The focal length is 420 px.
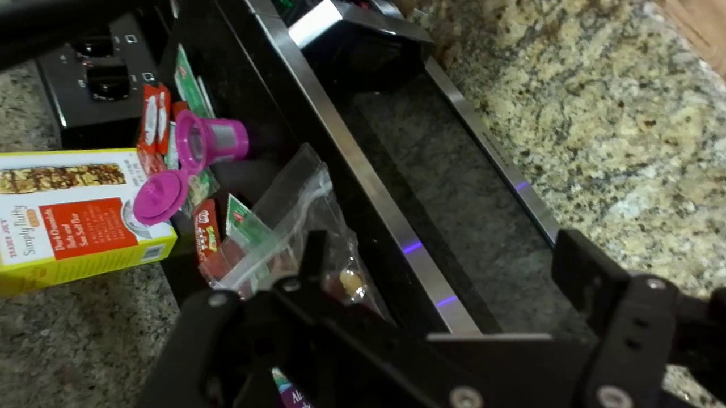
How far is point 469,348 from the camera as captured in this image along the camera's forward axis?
0.307 ft

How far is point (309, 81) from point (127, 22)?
497 millimetres

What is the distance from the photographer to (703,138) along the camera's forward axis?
0.39 meters

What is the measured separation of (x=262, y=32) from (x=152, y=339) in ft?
1.40

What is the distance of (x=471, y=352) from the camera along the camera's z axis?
9.2cm

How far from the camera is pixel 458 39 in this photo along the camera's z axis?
53.0 centimetres

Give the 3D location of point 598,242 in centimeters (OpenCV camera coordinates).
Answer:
(25.6, 4.2, 45.9)

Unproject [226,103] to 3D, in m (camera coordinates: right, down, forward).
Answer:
(-0.126, -0.091, 0.376)

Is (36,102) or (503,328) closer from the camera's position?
(503,328)

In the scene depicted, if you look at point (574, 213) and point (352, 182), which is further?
point (574, 213)

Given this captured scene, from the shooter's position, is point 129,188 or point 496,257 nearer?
point 129,188

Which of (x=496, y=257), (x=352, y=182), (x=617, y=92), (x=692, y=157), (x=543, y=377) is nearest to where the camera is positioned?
(x=543, y=377)

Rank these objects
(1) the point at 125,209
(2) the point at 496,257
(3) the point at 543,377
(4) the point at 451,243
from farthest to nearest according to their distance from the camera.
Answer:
(4) the point at 451,243
(2) the point at 496,257
(1) the point at 125,209
(3) the point at 543,377

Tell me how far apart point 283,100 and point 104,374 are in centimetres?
41.2

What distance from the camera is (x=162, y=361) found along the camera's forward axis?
0.09 meters

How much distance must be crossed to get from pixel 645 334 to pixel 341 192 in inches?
8.71

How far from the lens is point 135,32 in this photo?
644 millimetres

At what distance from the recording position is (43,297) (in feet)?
1.62

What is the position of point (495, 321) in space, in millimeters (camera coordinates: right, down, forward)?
(172, 155, 553)

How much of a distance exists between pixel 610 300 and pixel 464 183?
1.420 ft

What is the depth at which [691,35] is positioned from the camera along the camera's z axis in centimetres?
38.5

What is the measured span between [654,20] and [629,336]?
1.418 ft

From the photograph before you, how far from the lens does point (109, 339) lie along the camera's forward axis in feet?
1.68
